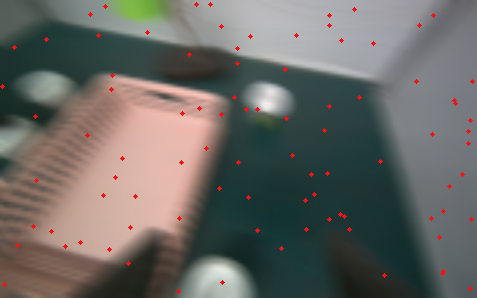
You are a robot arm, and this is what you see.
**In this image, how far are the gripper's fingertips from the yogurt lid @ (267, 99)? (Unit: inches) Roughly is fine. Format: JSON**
{"result_in": 12}

